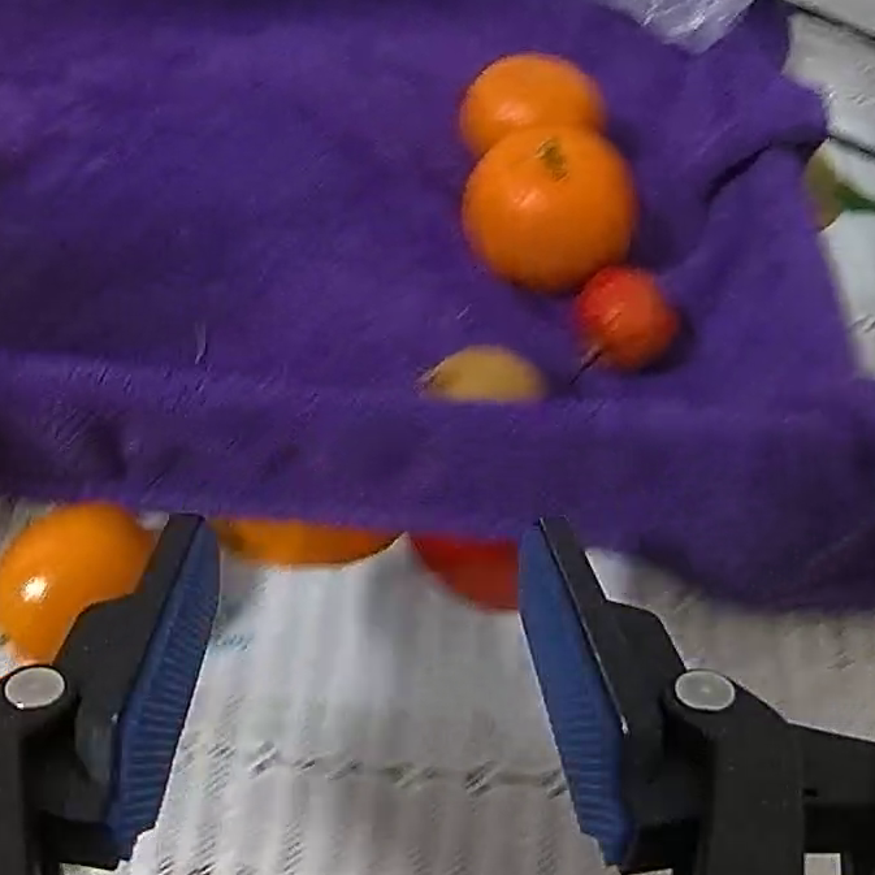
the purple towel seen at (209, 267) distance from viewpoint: 0.210 meters
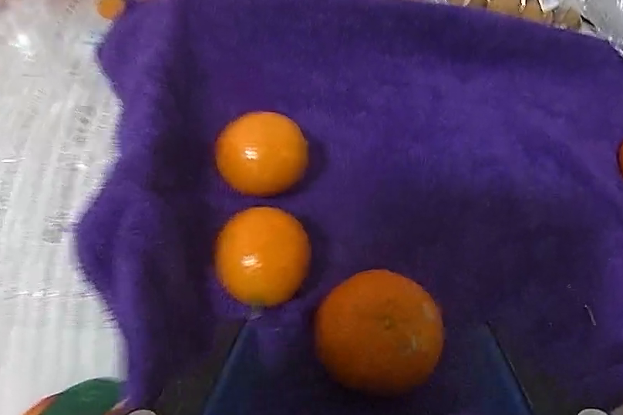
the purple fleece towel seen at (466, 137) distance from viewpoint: 0.236 meters
